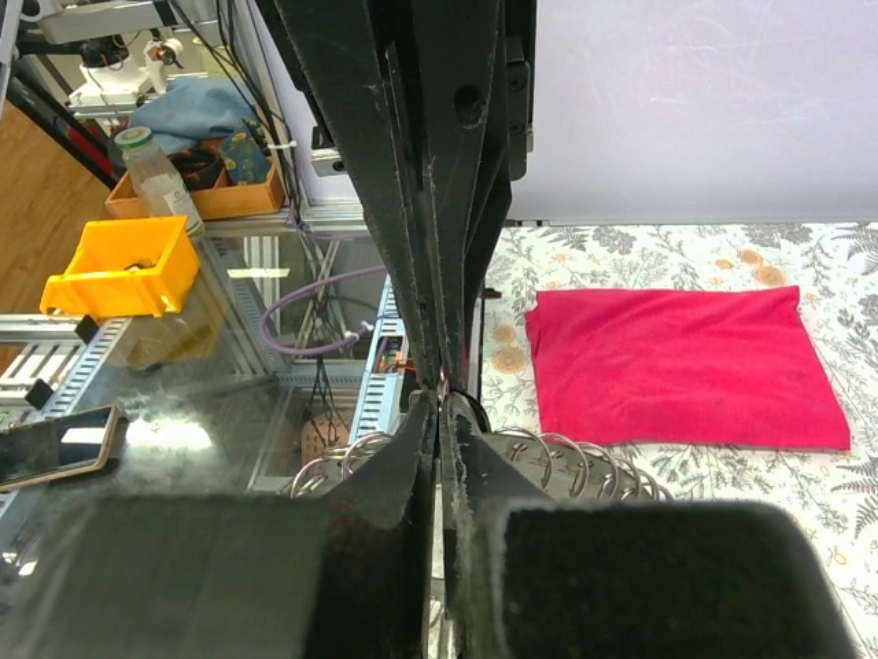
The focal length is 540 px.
Query: Figure out whether the magenta cloth or the yellow bin is nearer the camera.
Options: the magenta cloth | the yellow bin
Result: the magenta cloth
Query: Is the yellow bin's width under 40 centimetres?
Options: No | Yes
Result: Yes
Query: Report the longest visible dimension of the magenta cloth.
Options: 56.6 centimetres | 29.3 centimetres
Result: 29.3 centimetres
